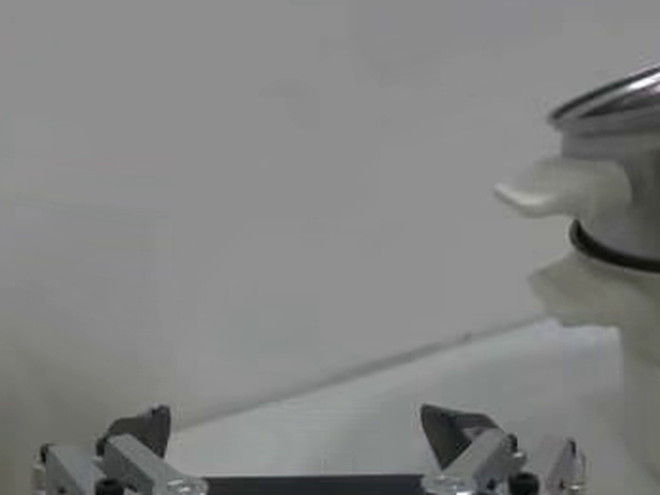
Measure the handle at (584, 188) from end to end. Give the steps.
True size ≈ 6.5 cm
Edge pixels: (501, 183), (630, 192)
Apparent size = √((630 − 501)² + (192 − 183)²) = 129 px
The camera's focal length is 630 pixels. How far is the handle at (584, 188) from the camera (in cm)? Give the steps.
Depth = focal length × true size ÷ apparent size = 630 × 6.5 ÷ 129 = 31.7 cm
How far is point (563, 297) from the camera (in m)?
0.331
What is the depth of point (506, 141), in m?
0.607
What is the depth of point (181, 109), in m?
0.625
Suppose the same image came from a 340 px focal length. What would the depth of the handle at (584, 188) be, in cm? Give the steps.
Depth = focal length × true size ÷ apparent size = 340 × 6.5 ÷ 129 = 17.1 cm
